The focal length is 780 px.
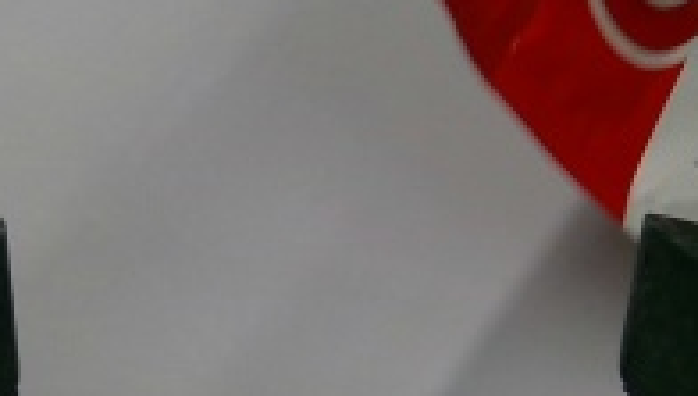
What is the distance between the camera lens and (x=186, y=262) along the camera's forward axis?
0.257 metres

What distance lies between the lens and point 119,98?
0.304 metres

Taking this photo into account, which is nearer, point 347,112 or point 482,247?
point 482,247

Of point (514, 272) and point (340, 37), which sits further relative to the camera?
point (340, 37)

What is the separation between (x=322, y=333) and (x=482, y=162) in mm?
84

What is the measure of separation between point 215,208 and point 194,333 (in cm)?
4.9

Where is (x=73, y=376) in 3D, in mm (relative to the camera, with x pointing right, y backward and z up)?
(-87, -233, -56)

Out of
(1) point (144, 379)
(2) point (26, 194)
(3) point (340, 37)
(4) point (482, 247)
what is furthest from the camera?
(3) point (340, 37)

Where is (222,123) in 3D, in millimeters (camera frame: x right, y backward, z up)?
(-49, -293, 28)

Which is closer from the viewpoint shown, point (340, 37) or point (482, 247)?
point (482, 247)

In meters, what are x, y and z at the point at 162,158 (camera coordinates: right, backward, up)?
(-0.071, -0.284, 0.015)

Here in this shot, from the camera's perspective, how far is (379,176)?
273 mm

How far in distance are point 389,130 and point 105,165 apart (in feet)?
0.351

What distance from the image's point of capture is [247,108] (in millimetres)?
296

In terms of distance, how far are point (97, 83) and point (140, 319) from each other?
0.377 feet

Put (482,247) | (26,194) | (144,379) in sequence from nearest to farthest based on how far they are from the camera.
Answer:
1. (144,379)
2. (482,247)
3. (26,194)

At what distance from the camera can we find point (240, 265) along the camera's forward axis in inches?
10.04

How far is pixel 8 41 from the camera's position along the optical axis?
331mm

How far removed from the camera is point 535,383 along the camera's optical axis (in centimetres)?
22.7

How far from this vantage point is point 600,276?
0.247m

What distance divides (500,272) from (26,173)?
0.177 m

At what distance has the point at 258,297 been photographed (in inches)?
9.74

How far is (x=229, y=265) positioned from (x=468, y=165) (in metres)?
0.089
